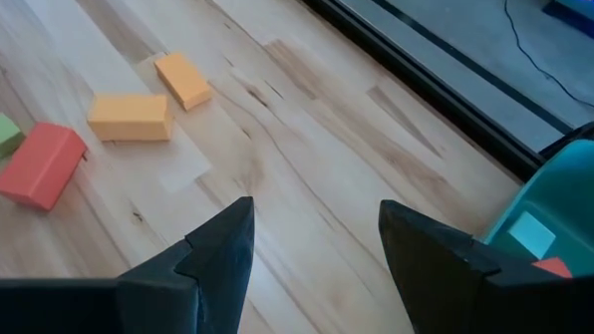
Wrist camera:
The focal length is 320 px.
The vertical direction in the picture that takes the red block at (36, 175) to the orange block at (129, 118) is up.
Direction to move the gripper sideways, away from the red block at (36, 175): right.
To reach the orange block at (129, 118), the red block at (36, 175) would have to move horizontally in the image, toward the right.
